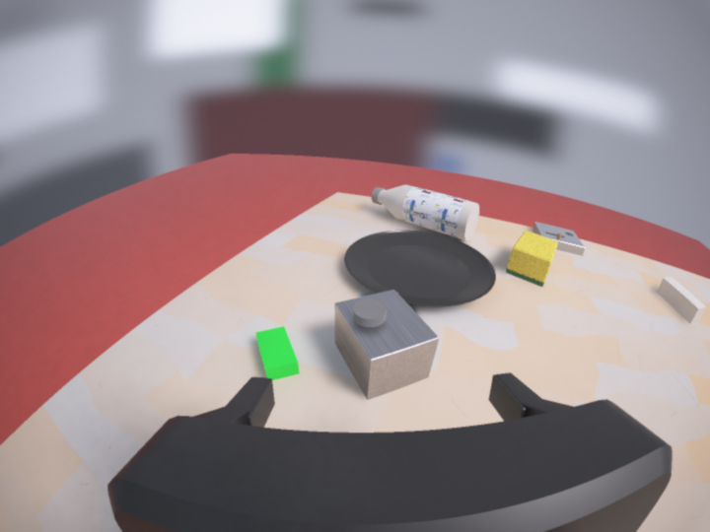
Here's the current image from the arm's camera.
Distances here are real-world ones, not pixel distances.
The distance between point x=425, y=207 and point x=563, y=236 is 26.8 centimetres.
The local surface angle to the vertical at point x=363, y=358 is 1 degree.
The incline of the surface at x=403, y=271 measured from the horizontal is 0 degrees.
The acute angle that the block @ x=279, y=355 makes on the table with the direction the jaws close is 66 degrees.
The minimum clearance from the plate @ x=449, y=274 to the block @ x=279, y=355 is 9.8 centimetres.
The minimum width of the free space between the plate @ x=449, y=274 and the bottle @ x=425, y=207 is 1.7 centimetres.
